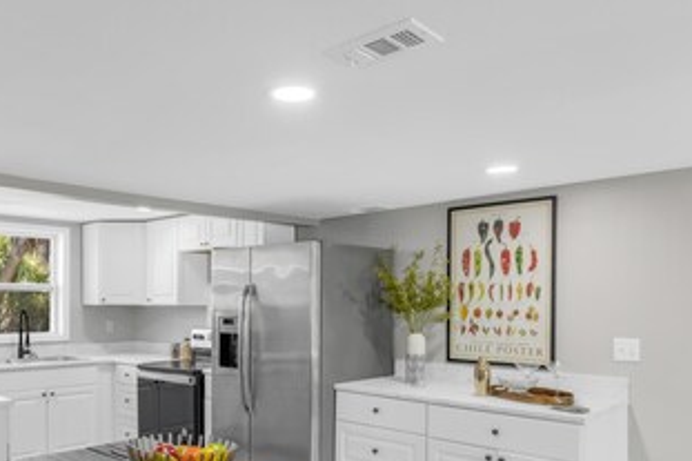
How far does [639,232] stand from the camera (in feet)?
11.7

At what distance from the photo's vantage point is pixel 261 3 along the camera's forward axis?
152 centimetres

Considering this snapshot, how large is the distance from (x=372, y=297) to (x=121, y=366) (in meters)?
2.44

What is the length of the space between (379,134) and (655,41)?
3.47 feet

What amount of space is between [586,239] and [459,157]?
1126 mm

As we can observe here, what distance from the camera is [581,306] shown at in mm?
3741

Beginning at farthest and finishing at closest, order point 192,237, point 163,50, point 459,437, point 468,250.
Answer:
point 192,237
point 468,250
point 459,437
point 163,50

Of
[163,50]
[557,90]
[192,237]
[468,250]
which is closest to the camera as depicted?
[163,50]

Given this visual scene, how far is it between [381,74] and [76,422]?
14.5 ft

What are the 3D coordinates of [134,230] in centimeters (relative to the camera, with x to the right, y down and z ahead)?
(-197, 1, 586)

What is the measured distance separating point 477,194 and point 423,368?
1.17 m

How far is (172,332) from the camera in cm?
598

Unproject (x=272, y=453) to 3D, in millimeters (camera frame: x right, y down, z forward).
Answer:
(-481, 1448, 4043)

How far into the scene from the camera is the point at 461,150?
2949 millimetres

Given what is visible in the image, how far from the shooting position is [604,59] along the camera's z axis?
6.38 ft

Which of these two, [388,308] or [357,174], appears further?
[388,308]

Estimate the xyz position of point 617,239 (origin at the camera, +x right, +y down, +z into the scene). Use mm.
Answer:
(1416, 71, 3657)

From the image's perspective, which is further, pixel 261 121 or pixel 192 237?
pixel 192 237

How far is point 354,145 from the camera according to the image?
9.27ft

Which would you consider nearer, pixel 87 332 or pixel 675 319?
pixel 675 319

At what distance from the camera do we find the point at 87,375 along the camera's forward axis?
206 inches

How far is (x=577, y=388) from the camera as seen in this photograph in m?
3.66

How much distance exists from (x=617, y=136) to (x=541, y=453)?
4.81 feet
